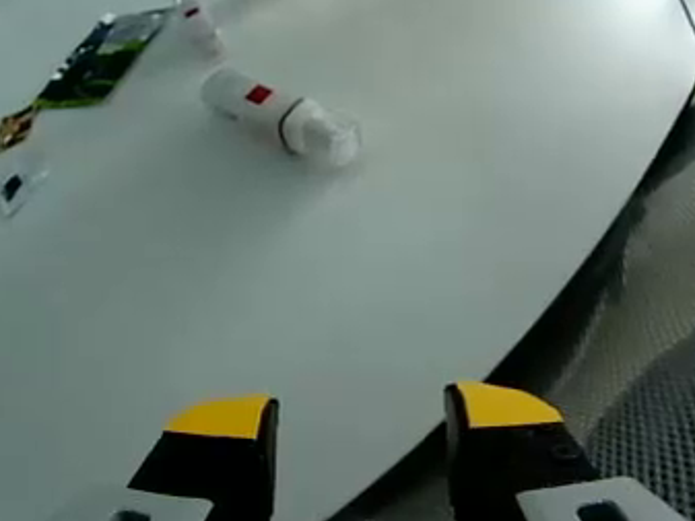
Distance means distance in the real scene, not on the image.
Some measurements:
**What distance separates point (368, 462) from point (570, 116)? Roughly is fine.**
25 centimetres

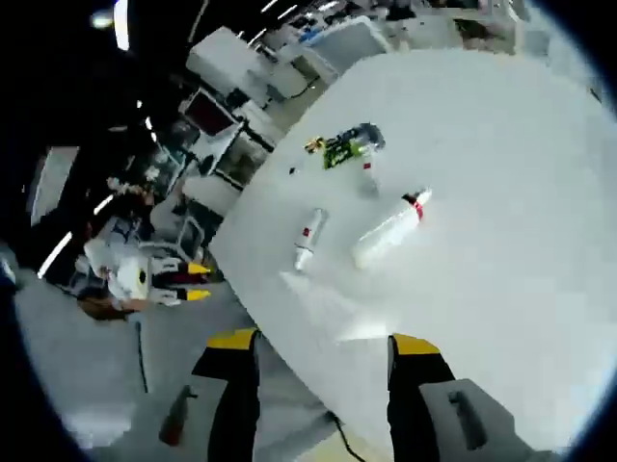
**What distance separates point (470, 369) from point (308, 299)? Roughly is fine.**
28 centimetres

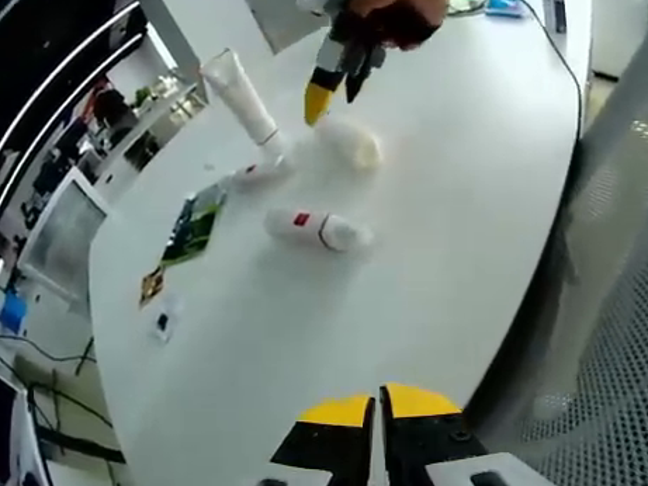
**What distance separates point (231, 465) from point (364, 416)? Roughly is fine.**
21 centimetres

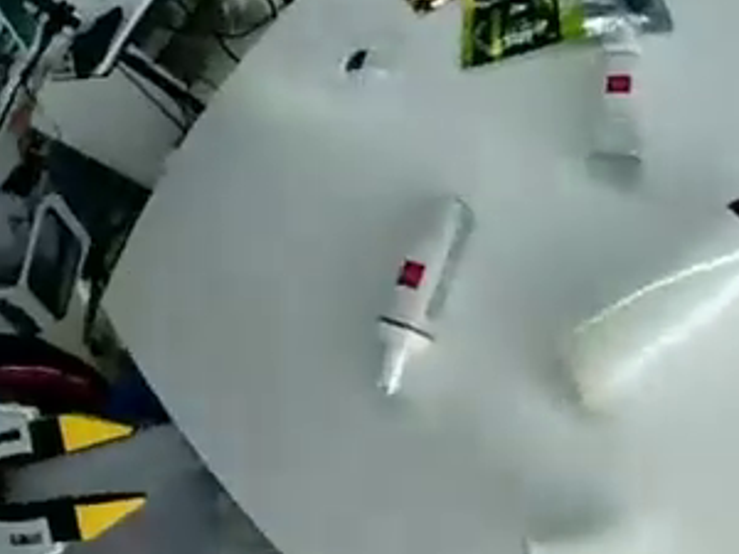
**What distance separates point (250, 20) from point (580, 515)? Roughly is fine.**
212 centimetres

